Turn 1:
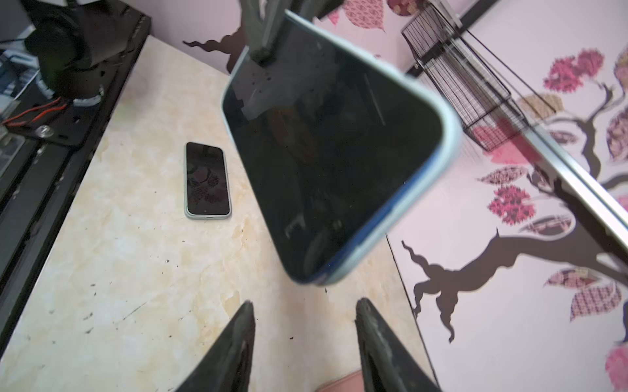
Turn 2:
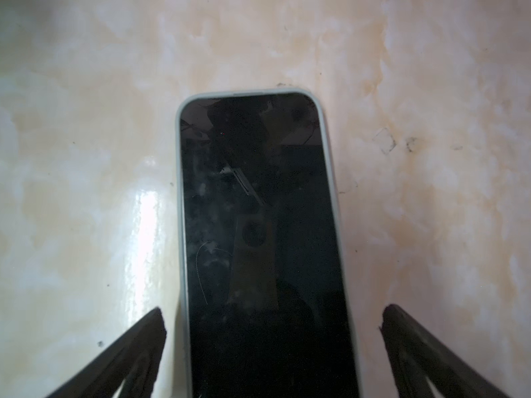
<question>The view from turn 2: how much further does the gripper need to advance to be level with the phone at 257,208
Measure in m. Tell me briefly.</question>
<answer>Looks like 0.030 m.</answer>
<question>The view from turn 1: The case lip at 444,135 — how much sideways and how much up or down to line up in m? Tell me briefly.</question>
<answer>Translate 0.034 m to the right and 0.075 m up.</answer>
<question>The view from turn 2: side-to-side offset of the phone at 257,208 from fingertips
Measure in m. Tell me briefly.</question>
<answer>Roughly 0.009 m to the left for the phone at 257,208.</answer>
